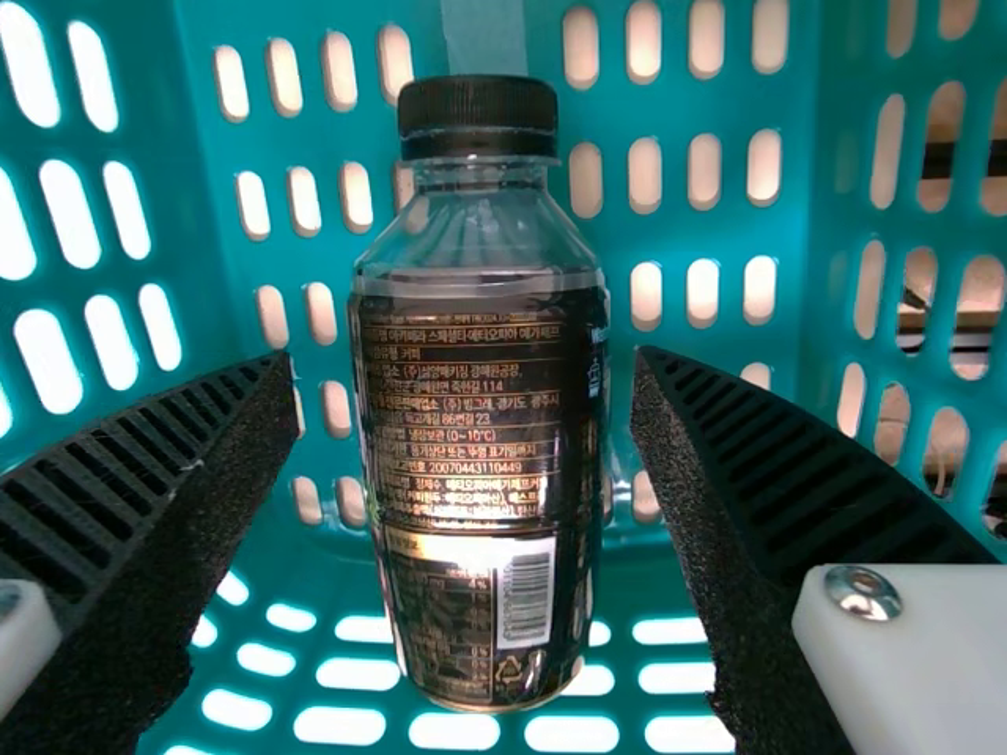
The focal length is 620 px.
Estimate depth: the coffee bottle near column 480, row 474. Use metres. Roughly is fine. 0.15 metres
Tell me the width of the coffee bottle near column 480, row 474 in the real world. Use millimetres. 63 millimetres
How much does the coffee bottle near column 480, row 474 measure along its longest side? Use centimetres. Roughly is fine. 16 centimetres
